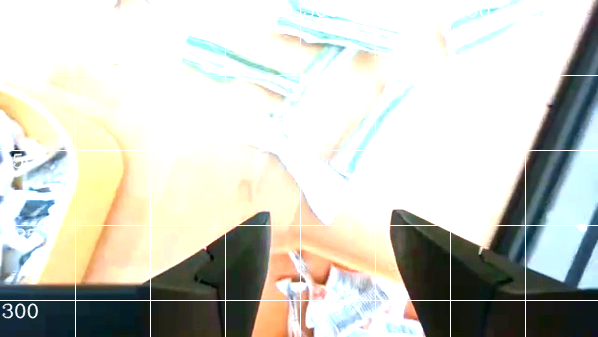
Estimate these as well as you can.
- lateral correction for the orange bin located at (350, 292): right
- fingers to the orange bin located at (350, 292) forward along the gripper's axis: 8 cm
